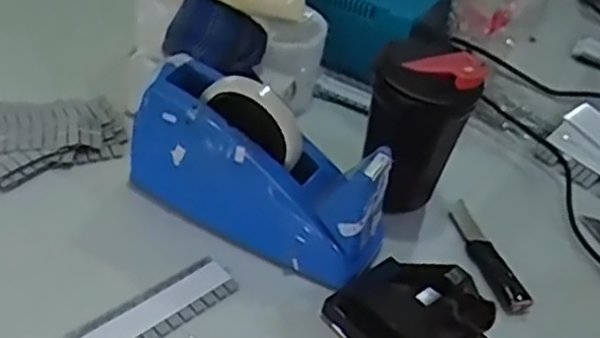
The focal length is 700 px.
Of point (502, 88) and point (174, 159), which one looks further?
point (502, 88)

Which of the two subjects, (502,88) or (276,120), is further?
(502,88)

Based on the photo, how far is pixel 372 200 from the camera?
0.518 meters

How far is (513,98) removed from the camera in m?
0.769

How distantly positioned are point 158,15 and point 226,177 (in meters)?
0.218

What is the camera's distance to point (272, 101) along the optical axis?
51.2 cm

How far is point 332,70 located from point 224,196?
25.4cm

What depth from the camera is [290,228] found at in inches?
21.16

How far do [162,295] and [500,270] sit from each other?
10.70 inches

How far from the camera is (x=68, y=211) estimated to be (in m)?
0.563

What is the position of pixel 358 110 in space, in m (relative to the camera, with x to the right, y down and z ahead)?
(0.057, -0.057, 0.696)

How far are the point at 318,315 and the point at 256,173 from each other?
0.115m

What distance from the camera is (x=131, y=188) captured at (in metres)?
0.585

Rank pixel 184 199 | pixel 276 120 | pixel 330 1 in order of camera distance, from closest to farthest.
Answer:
pixel 276 120 → pixel 184 199 → pixel 330 1

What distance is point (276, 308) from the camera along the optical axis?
52.6cm

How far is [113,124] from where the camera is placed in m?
0.637

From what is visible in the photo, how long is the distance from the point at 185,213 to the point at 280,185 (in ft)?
0.311

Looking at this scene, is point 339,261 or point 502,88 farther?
point 502,88

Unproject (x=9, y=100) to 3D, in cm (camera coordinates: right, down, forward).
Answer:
(-27.6, -6.6, 65.1)

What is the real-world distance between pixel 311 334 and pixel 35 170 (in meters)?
0.272

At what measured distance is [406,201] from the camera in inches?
23.77

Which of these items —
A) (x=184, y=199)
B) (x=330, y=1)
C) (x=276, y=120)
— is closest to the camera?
(x=276, y=120)

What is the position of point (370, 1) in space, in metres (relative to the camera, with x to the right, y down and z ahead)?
(0.072, -0.169, 0.713)
